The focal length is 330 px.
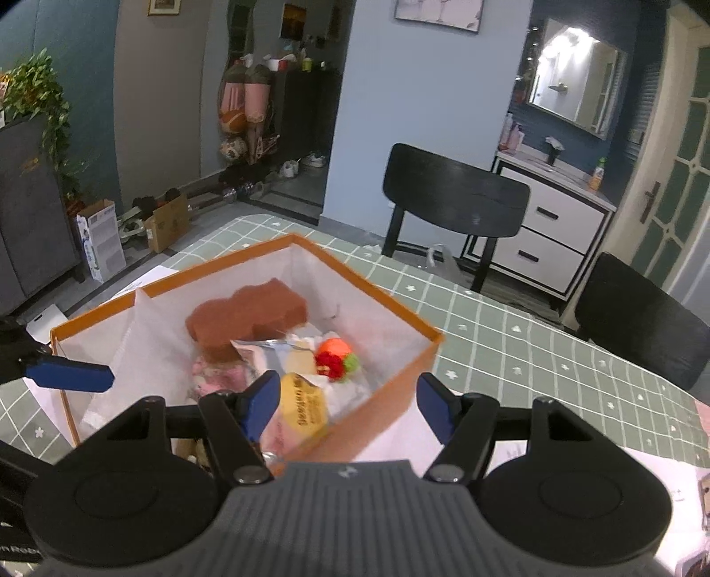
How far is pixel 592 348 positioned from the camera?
466 millimetres

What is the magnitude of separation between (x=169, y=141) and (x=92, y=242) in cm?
101.8

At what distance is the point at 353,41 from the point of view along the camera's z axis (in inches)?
54.25

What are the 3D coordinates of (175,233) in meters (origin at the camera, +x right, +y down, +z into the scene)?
(-1.042, -0.388, 1.704)

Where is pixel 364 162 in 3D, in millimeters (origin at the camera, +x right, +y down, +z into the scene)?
(60, -790, 1782)

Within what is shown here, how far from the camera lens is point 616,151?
138.9 centimetres

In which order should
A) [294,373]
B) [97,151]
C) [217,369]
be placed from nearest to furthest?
1. [294,373]
2. [217,369]
3. [97,151]

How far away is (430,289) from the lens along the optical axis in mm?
525

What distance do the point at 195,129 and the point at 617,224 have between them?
9.122 ft

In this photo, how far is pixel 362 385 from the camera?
13.87 inches

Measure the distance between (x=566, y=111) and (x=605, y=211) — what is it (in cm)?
71.6

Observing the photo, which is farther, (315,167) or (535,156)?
(315,167)

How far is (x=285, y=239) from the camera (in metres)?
0.369

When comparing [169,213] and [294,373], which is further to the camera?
[169,213]

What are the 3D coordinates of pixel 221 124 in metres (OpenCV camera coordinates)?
(-1.016, -1.355, 2.141)

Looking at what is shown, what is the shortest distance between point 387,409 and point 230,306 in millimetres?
180

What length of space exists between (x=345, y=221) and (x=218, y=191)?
1.040 meters

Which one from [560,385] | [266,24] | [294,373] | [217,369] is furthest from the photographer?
[266,24]

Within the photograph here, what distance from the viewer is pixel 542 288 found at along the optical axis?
177.9cm

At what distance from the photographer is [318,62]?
2649 mm

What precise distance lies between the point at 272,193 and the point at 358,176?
862mm

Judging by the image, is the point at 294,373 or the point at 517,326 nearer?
the point at 294,373

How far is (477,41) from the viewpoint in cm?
115.3
